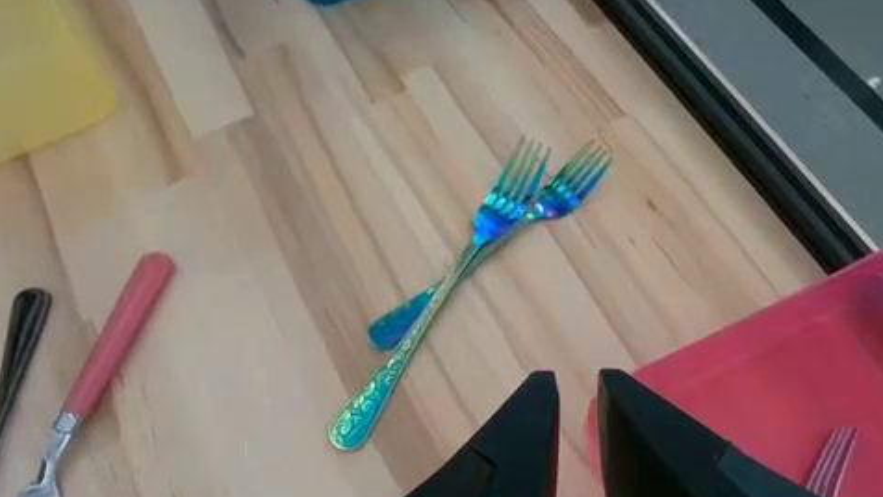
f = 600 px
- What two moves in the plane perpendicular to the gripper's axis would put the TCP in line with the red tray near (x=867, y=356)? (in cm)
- 18.2 centimeters to the right, 9.9 centimeters down
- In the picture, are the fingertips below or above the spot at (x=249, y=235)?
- below
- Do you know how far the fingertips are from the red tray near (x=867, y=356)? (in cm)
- 29.2 centimeters
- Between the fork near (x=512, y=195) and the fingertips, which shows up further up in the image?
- the fork near (x=512, y=195)
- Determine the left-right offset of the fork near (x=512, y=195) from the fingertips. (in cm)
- 1.9 centimeters to the left
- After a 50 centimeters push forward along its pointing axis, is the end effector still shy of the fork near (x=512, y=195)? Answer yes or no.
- no
